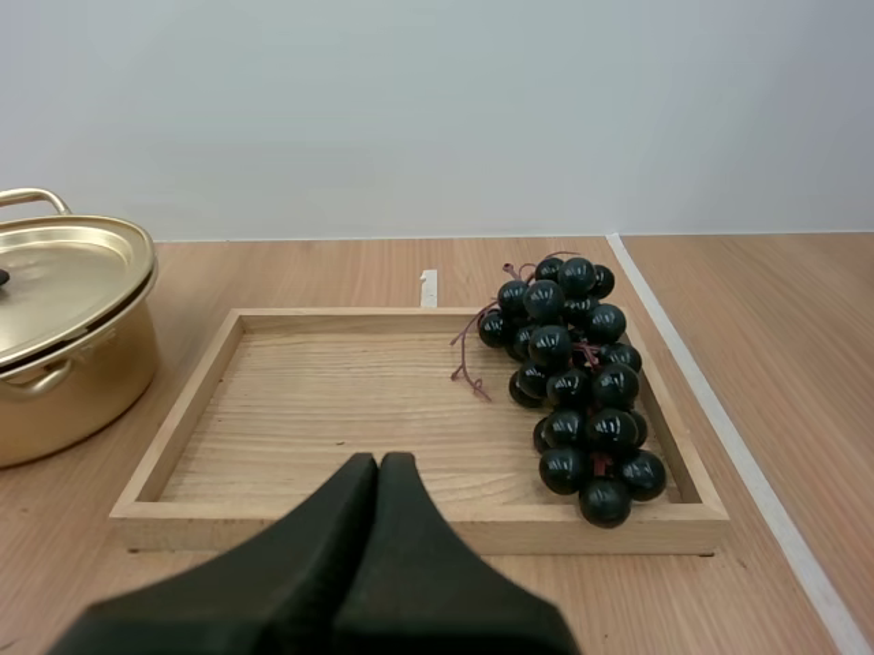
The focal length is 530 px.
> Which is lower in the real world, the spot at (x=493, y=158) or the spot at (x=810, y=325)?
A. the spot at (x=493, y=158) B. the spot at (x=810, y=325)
B
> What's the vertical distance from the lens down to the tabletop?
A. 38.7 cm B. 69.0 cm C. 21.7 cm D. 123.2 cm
C
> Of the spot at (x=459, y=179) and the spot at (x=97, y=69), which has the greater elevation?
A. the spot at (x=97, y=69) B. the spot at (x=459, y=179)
A
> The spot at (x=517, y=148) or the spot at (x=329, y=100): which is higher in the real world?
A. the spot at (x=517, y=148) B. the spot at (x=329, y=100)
B
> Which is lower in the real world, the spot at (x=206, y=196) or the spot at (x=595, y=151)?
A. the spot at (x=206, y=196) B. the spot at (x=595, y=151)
A
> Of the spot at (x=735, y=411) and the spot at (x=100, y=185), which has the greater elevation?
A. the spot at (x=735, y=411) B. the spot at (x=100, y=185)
B
